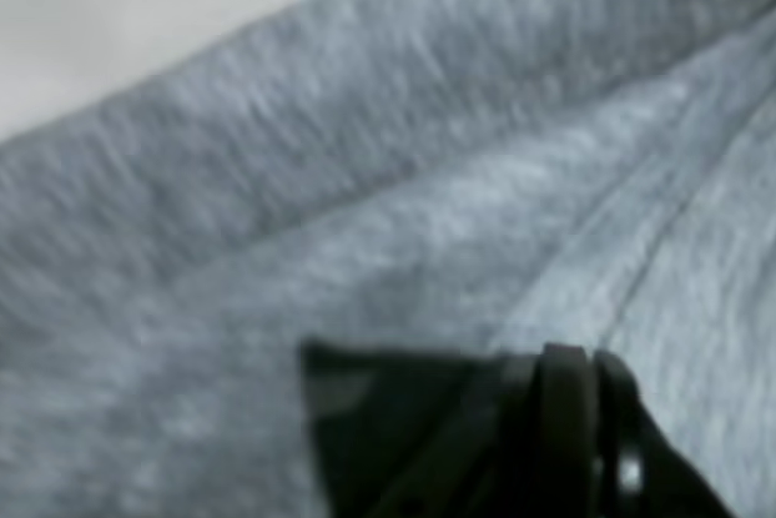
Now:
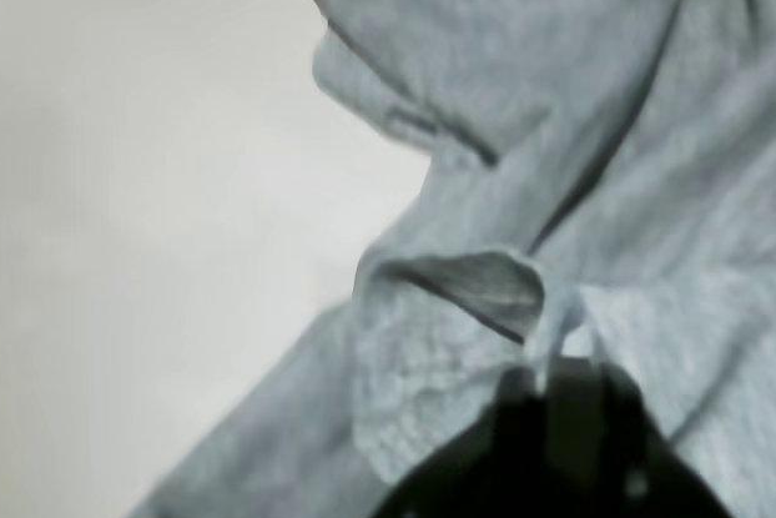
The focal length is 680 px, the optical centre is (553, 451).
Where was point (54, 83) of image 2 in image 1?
out of view
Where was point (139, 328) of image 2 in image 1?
out of view
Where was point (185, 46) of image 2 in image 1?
out of view
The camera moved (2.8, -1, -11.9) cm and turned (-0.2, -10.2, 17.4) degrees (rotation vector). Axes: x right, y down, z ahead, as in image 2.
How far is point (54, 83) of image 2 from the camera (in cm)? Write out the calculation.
Match in image 1: out of view, so can't triangulate
Depth by eye ≈ 24.4 cm
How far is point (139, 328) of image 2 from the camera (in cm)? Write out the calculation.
Match in image 1: out of view, so can't triangulate
Depth by eye ≈ 24.4 cm
